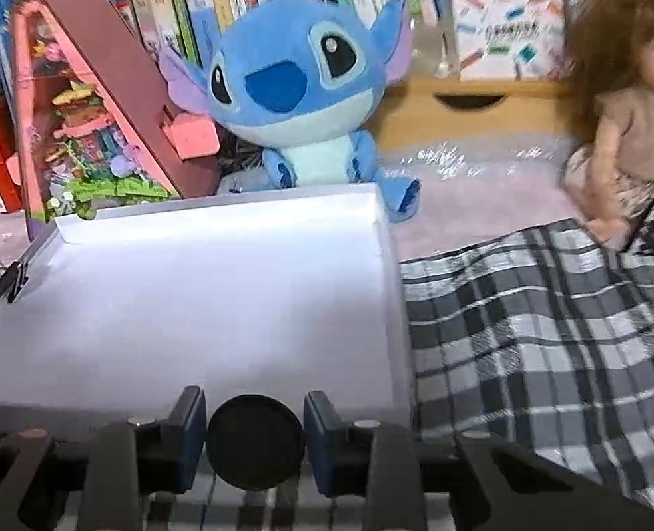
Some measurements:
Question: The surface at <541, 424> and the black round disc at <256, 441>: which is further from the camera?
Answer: the surface at <541, 424>

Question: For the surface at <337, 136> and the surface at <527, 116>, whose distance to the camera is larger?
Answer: the surface at <527, 116>

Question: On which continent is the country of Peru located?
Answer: Peru is located in South America.

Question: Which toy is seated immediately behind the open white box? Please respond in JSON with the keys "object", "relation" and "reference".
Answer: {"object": "plush toy with large ears", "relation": "behind", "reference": "open white box"}

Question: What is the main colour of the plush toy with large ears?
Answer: The plush toy is mainly blue.

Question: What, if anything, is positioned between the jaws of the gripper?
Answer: The gripper is holding a black round disc between its jaws.

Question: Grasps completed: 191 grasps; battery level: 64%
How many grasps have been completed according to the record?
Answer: 191 grasps

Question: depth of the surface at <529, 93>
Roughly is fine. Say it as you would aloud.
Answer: forty-five centimetres

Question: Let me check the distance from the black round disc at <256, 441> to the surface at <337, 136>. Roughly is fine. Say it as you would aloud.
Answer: thirty centimetres

